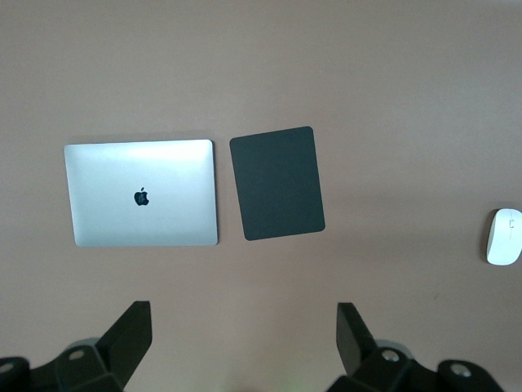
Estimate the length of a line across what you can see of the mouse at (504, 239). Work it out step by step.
Actual size ≈ 11.2 cm
Endpoints: (504, 208), (504, 265)
Size in pixels = 265 − 208 = 57 px
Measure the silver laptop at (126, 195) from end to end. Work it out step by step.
Actual size ≈ 30.3 cm
Endpoints: (70, 197), (214, 192)
Size in pixels = √((214 − 70)² + (197 − 192)²) = 144 px
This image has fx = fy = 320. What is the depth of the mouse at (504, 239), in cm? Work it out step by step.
Distance from the camera = focal length × actual size ÷ size in pixels = 320 × 11.2 ÷ 57 = 62.9 cm
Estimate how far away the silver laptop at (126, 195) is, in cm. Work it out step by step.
Distance from the camera = focal length × actual size ÷ size in pixels = 320 × 30.3 ÷ 144 = 67.3 cm
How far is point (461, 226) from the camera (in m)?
0.623
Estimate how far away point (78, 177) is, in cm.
64.1
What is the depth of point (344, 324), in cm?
13.8
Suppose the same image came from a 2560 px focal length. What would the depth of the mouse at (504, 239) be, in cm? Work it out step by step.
Distance from the camera = focal length × actual size ÷ size in pixels = 2560 × 11.2 ÷ 57 = 503.0 cm
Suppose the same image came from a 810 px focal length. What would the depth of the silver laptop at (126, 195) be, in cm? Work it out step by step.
Distance from the camera = focal length × actual size ÷ size in pixels = 810 × 30.3 ÷ 144 = 170.4 cm
